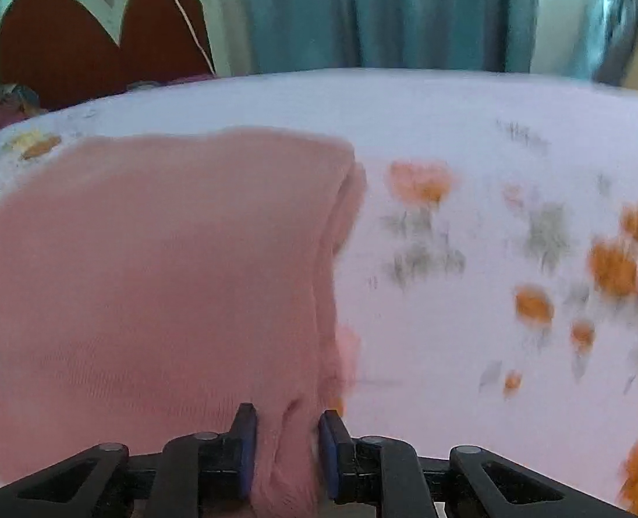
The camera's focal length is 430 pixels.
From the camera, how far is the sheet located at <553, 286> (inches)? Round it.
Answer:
8 inches
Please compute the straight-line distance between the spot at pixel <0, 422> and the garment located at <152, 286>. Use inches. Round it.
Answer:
4 inches
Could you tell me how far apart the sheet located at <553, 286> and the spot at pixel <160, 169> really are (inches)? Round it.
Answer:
9 inches
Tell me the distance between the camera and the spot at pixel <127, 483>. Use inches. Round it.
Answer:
3 inches
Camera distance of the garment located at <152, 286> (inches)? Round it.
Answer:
7 inches
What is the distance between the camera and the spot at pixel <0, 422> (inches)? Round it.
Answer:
5 inches
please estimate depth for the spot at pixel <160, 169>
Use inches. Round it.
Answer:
10 inches
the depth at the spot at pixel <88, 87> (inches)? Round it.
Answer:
54 inches
